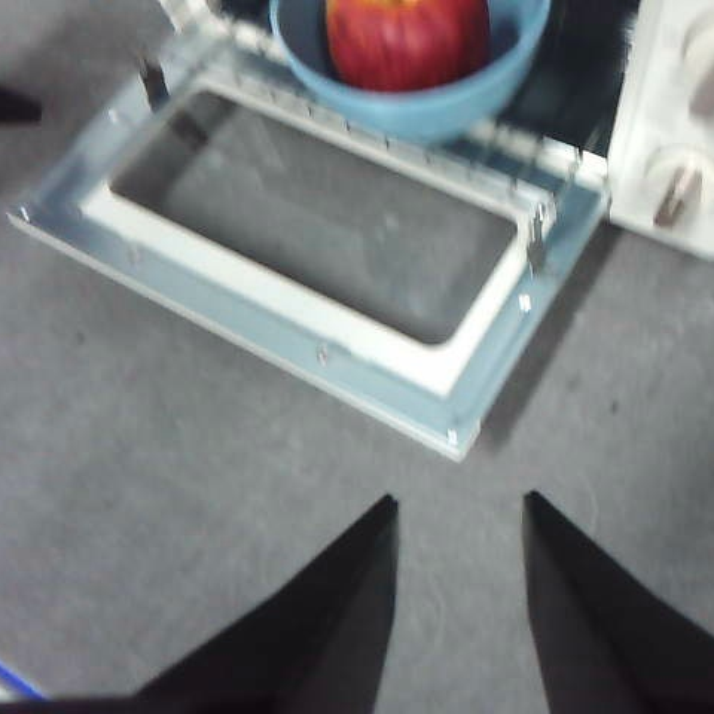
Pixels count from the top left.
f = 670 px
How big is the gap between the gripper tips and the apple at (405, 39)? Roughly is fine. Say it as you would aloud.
nine inches
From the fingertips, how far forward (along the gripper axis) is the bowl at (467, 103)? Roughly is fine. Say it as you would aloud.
eight inches
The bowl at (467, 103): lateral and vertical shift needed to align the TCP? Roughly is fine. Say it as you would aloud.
right: zero inches, up: three inches
